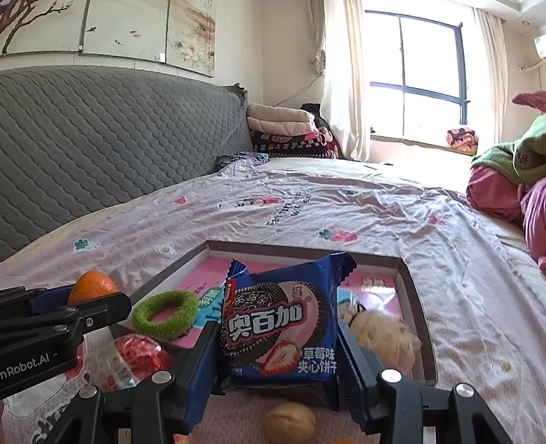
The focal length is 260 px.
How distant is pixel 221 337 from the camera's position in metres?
0.10

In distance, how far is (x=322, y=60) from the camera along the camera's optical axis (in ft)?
7.92

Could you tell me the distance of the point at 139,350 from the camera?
0.524 ft

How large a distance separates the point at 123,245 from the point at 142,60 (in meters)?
1.24

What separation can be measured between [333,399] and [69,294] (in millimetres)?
186

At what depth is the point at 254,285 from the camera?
11.5 cm

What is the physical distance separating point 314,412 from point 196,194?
2.338 feet

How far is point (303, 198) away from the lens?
71.8 cm

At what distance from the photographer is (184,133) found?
3.943 ft

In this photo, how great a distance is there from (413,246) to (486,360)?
290 mm

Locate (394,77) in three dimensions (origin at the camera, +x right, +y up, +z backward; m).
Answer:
(1.604, 2.018, -2.864)

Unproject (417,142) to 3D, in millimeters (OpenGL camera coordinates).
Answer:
(1582, 941, -2493)

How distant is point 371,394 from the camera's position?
6.0 centimetres

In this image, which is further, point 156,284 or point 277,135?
point 277,135

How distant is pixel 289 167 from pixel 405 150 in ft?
6.15

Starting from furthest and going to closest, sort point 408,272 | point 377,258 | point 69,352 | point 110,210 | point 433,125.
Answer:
point 433,125 → point 110,210 → point 377,258 → point 408,272 → point 69,352

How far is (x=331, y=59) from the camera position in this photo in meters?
2.33

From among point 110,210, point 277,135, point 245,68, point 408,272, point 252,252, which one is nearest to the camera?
point 408,272

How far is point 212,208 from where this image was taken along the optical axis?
630mm

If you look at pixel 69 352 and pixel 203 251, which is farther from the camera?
pixel 203 251

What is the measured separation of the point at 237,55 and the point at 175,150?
160.6 centimetres

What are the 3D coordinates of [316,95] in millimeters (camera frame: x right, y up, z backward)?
(454, 1399, -2583)

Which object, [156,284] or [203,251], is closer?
[156,284]
